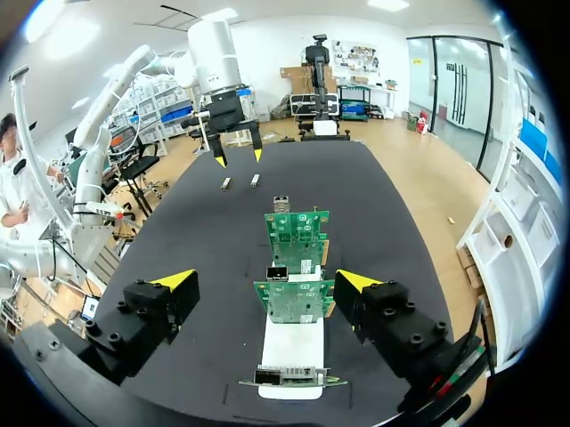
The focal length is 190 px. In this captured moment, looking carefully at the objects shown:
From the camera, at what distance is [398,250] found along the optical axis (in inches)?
11.20

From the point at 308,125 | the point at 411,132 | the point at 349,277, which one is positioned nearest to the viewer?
the point at 349,277

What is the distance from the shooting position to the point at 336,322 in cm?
21.7

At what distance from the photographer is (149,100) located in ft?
9.820

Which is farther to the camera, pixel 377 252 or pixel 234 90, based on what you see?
pixel 234 90

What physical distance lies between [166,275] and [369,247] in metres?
0.385

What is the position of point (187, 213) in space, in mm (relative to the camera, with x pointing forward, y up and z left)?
(449, -15, 220)

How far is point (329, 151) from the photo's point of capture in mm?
607

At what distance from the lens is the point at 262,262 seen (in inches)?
12.41

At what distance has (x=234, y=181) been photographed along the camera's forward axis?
531mm

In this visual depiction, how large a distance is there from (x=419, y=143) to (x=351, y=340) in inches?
129.64

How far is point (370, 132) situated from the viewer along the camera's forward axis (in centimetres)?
261.0

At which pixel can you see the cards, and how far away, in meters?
(296, 233), 0.203 meters

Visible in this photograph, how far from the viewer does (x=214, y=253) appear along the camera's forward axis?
0.343 m

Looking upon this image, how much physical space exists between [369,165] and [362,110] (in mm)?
3404

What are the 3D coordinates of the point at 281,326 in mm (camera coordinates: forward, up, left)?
(222, -166, -12)

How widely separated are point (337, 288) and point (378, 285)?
34mm

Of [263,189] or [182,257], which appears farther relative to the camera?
[263,189]
